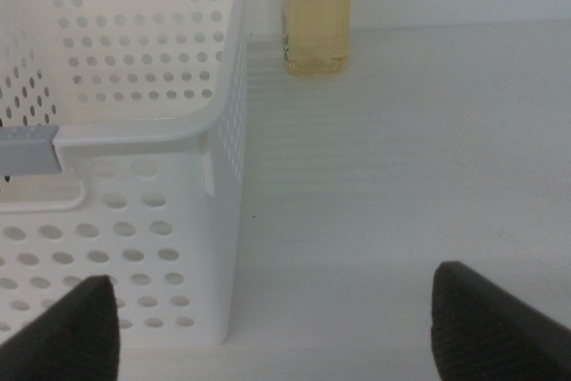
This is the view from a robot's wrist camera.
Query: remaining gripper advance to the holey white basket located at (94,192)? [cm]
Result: 8.6 centimeters
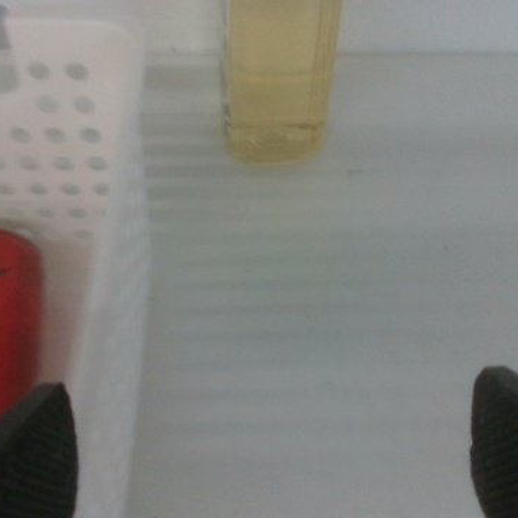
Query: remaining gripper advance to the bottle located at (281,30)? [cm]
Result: 26.3 centimeters
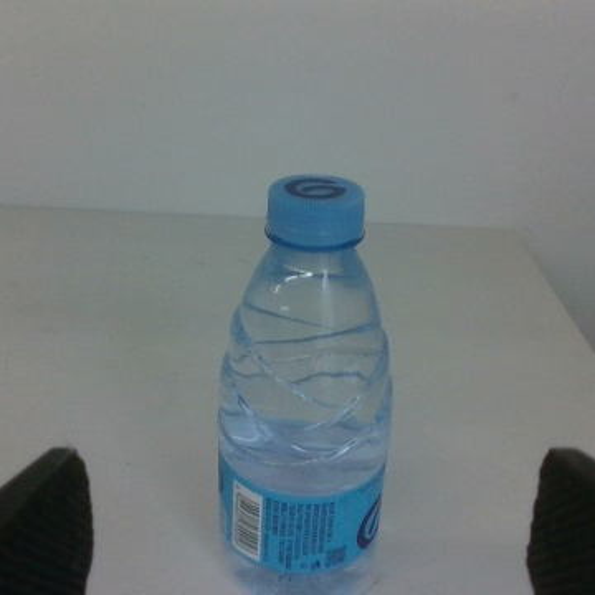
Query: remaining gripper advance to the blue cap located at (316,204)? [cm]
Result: 12.3 centimeters
